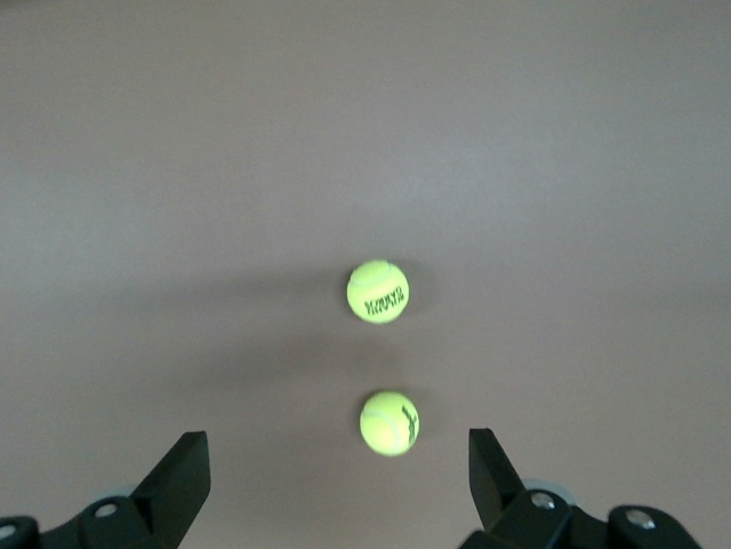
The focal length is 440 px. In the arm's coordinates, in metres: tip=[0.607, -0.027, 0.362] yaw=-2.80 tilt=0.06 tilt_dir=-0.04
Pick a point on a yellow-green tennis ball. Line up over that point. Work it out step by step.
Yellow-green tennis ball: pixel (390, 418)
Spot straight below the gripper: (370, 305)
Gap right in the picture ≈ 0.020 m
Gap up in the picture ≈ -0.127 m
Picture right, in the arm's axes = (cos(yaw), sin(yaw)) = (cos(-2.80), sin(-2.80)) = (-0.942, -0.335)
Picture up, in the arm's axes = (-sin(yaw), cos(yaw)) = (0.335, -0.942)
Move = gap right × picture right + gap up × picture up = 0.020 × (-0.942, -0.335) + (-0.127) × (0.335, -0.942) = (-0.061, 0.113) m
Goal = tip + move = (0.607, -0.027) + (-0.061, 0.113) = (0.546, 0.086) m
Length of the move = √((-0.061)² + 0.113²) = 0.128 m
Lined up before moving (within 0.02 m)? 0.128 ≥ 0.02, so no
